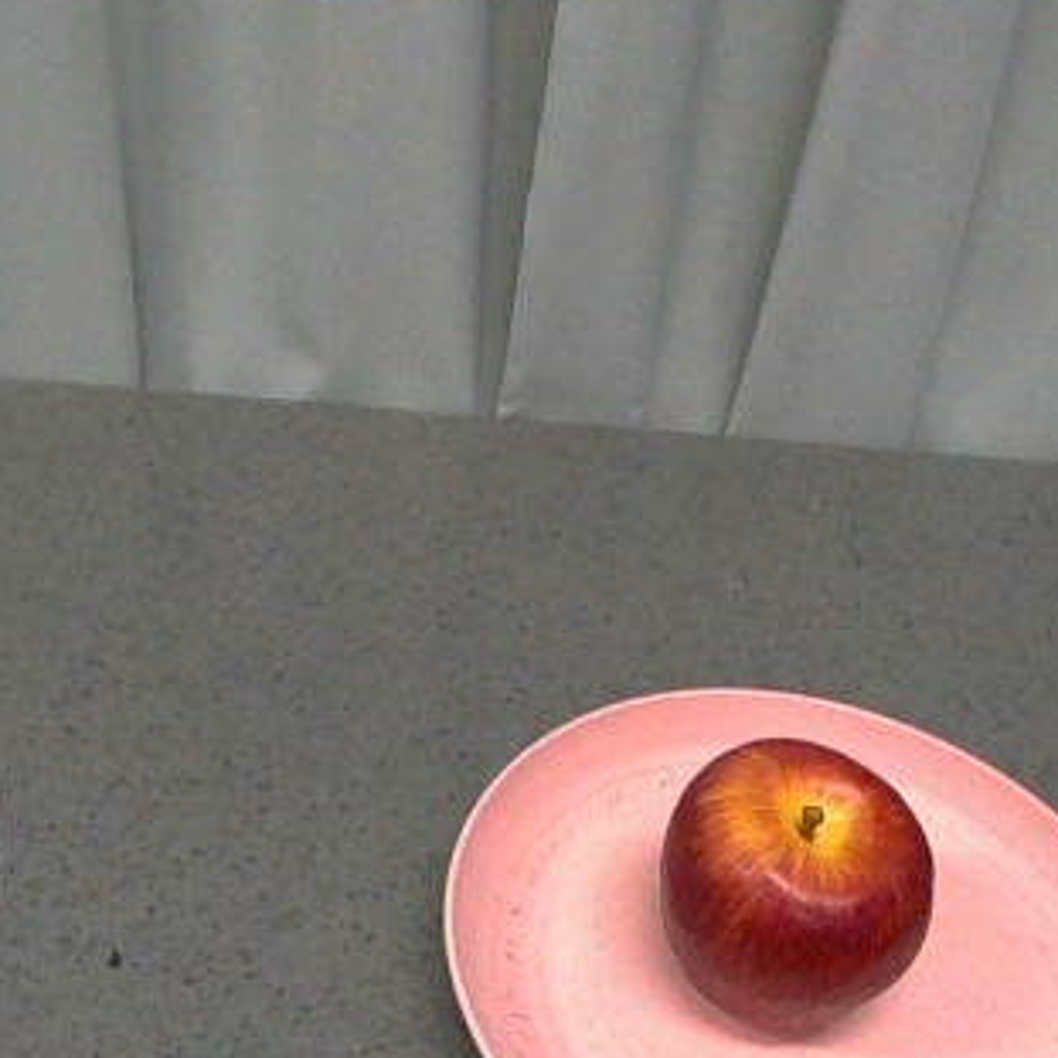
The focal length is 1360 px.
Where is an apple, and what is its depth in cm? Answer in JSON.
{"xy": [790, 852], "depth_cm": 38.4}
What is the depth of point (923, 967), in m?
0.437
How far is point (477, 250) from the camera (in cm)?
70.5
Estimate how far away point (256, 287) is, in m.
0.729
